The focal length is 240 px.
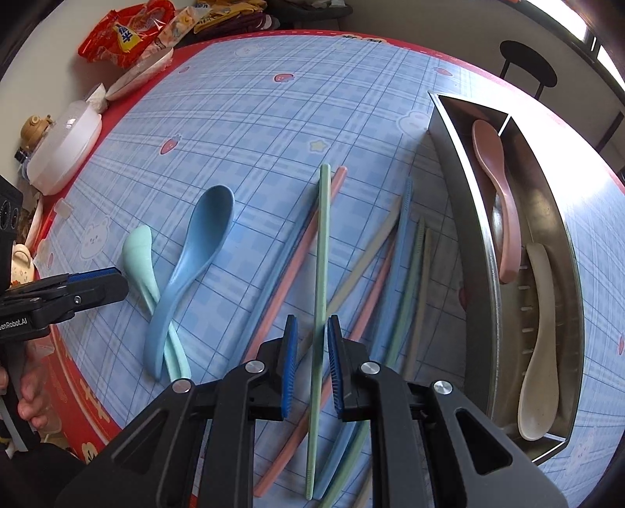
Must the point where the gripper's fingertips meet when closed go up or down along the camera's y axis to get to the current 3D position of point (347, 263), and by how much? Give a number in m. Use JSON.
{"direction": "up", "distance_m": 0.034}

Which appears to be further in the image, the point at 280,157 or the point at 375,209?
the point at 280,157

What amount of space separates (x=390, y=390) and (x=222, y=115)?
0.926ft

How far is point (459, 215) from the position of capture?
138 mm

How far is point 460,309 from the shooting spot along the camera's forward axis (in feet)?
0.427

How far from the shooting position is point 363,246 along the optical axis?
0.151 metres

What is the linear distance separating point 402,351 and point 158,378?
0.540ft

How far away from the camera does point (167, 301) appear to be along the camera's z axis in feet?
0.453

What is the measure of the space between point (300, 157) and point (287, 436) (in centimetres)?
20.1

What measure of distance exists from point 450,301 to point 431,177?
97 mm

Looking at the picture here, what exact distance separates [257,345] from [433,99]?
223mm

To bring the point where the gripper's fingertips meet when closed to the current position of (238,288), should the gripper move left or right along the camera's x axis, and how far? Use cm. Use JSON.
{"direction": "left", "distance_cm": 4.9}

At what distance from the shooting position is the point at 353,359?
0.086m

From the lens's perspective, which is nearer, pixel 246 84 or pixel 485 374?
pixel 485 374

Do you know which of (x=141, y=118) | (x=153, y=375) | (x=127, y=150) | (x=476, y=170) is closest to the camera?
(x=153, y=375)

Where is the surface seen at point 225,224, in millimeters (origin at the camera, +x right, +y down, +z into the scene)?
(-57, -23, 152)

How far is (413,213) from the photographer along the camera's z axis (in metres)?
0.155

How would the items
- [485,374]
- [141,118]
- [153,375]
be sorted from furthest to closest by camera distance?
[141,118] → [153,375] → [485,374]

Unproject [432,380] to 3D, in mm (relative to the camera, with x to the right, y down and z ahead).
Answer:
(73, 73, 119)

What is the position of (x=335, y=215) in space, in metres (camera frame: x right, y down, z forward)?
(0.016, -0.030, 0.161)

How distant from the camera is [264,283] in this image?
151mm

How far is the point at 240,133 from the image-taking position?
0.203 m

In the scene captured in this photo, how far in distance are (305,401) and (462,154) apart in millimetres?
182

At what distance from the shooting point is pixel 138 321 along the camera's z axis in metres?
0.152

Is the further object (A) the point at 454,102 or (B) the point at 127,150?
(B) the point at 127,150

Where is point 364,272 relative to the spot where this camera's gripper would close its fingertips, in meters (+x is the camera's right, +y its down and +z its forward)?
(0.031, -0.028, 0.017)

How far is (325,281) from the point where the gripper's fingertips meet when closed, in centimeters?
2.7
